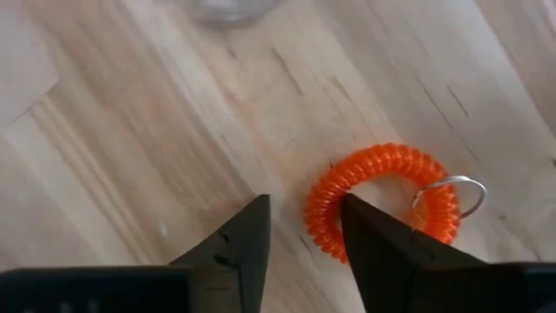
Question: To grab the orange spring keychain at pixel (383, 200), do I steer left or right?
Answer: right

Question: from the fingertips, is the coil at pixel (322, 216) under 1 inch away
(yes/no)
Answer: yes

